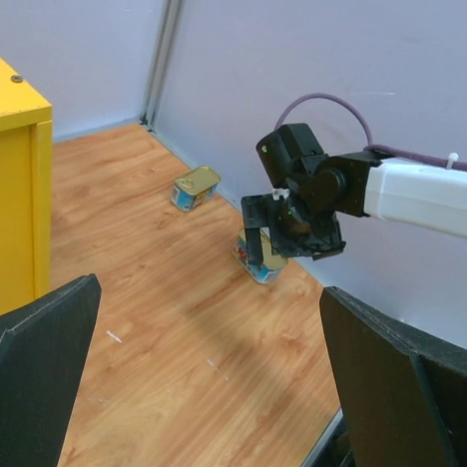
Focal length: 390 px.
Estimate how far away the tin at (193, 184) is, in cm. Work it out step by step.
Actual size ≈ 6.4 cm
Edges: (186, 173), (204, 201)
Apparent size = sqrt((204 - 186)^2 + (201 - 173)^2) = 33 px
Depth = focal length * actual size / apparent size = 390 * 6.4 / 33 = 75.6 cm
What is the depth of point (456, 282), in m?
0.649
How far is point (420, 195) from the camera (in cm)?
34.6
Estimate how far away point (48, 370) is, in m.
0.105
